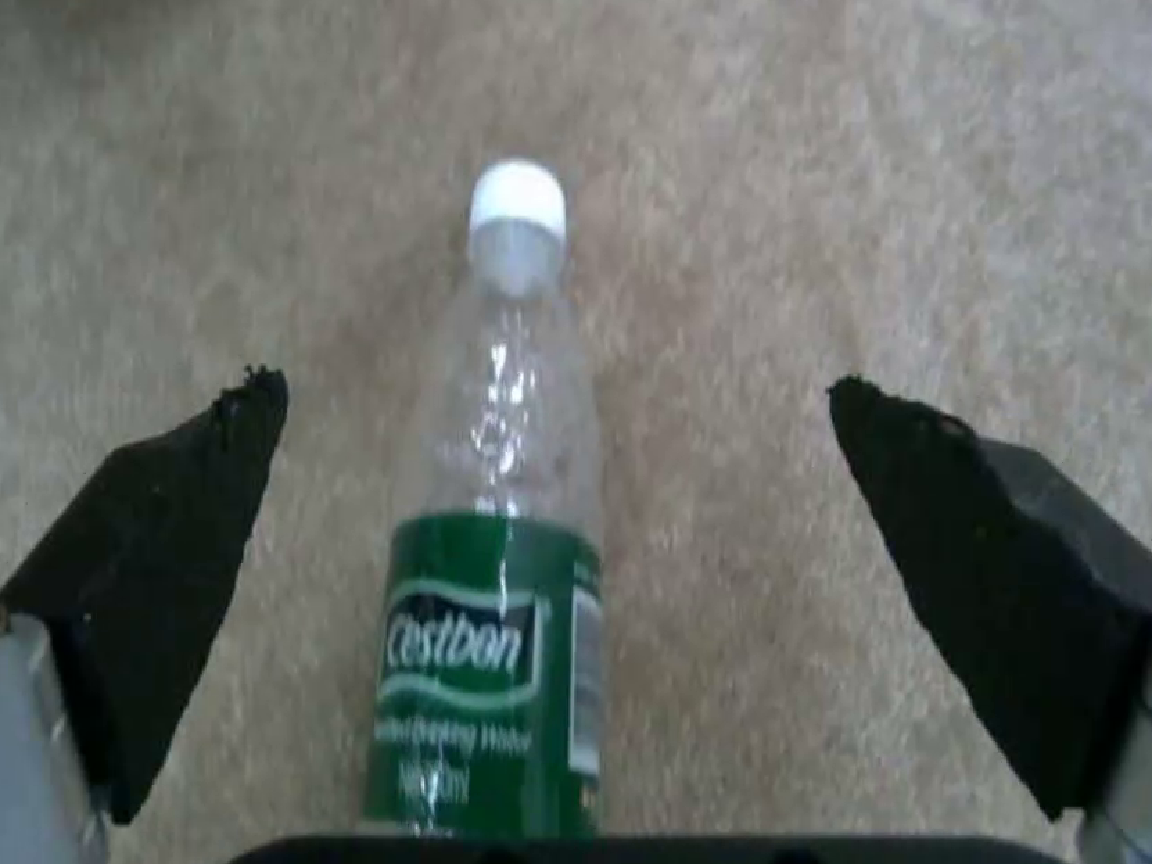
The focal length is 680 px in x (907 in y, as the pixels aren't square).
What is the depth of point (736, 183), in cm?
28.2
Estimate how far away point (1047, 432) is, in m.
0.264
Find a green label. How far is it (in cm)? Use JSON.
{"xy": [487, 713], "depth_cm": 15.2}
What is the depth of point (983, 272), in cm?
28.3
